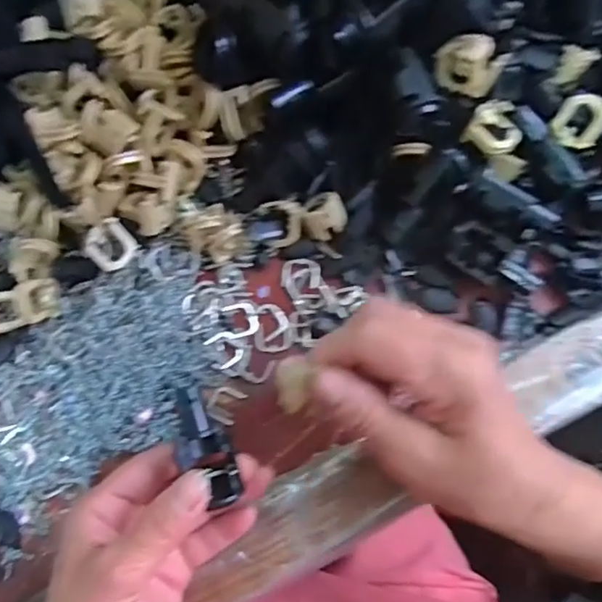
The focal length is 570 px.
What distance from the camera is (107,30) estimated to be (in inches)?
12.33

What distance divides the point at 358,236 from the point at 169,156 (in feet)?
0.367

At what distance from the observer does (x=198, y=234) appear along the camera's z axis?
0.313m

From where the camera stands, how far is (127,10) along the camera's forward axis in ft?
1.040

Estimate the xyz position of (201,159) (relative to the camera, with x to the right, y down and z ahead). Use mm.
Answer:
(-54, -72, 308)

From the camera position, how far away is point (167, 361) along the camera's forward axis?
301 mm

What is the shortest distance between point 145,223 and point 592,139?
9.35 inches

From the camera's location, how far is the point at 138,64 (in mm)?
300

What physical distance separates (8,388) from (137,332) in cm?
7.7

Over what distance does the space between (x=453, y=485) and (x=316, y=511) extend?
93 millimetres

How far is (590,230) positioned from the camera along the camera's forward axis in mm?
351

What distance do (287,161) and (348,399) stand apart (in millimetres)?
140

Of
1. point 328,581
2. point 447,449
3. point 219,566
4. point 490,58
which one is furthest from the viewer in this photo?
point 328,581

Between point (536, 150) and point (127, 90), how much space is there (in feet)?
0.712

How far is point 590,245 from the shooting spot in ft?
1.128

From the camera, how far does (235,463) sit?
24.3 centimetres

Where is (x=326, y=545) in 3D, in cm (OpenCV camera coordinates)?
(1.3, 12.8, 28.7)

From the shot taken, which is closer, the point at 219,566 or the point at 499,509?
the point at 499,509

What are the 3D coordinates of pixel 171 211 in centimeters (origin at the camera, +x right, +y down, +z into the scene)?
(-7.0, -4.6, 30.9)

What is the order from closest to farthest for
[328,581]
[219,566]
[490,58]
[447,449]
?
[447,449] < [219,566] < [490,58] < [328,581]

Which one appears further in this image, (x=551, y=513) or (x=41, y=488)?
(x=41, y=488)

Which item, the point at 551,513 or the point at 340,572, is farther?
the point at 340,572

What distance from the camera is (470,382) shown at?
0.218 m
